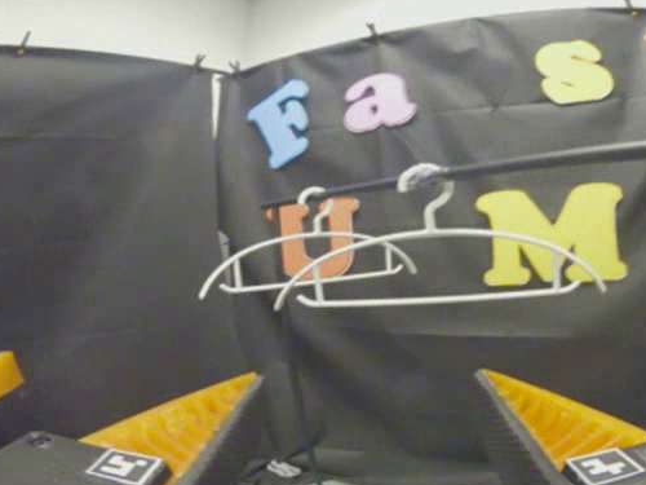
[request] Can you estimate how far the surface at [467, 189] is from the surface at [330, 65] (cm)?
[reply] They're about 57.4 centimetres apart.
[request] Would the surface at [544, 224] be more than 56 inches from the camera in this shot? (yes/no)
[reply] No.
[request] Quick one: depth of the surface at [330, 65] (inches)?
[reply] 40.7 inches, roughly.
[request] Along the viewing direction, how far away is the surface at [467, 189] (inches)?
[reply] It's 34.5 inches away.
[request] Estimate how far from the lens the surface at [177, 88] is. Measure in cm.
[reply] The camera is 109.5 centimetres from the surface at [177, 88].
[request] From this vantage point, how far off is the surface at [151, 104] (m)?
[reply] About 1.071 metres from the camera.
